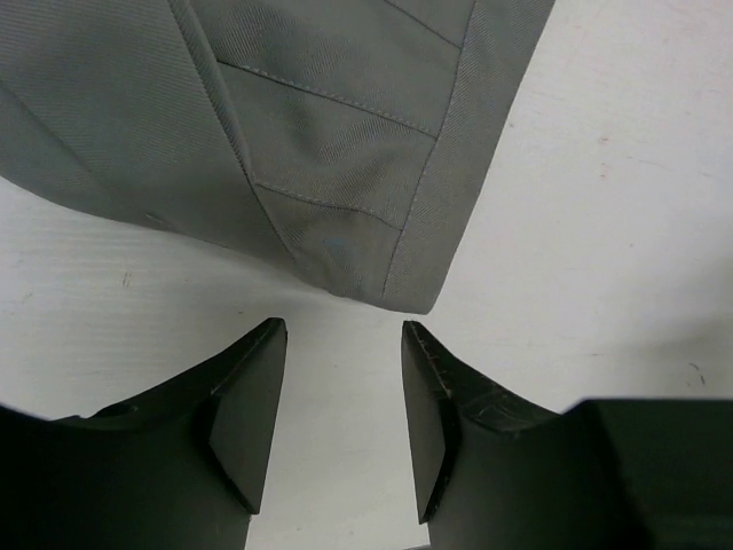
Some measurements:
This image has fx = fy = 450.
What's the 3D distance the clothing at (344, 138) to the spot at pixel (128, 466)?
Around 16.0 centimetres.

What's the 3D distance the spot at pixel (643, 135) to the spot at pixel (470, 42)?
Around 13.8 centimetres.

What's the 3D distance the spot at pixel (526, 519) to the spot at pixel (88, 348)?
Around 21.2 centimetres.

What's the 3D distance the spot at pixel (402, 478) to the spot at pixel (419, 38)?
Around 25.9 centimetres.

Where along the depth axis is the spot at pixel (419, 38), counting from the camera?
Around 18.7 centimetres.

